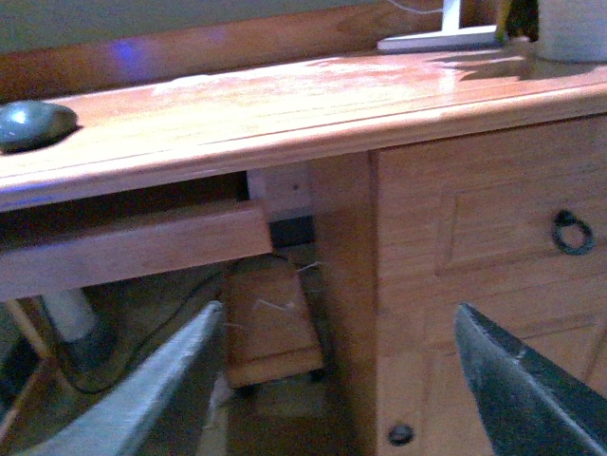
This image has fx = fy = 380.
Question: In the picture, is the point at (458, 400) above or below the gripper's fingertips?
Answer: below

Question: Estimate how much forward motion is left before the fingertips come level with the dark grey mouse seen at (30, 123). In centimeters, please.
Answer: 27.5

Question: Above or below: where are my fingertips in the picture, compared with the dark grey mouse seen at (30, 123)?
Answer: below

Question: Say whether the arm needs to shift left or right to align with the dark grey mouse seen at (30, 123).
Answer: left

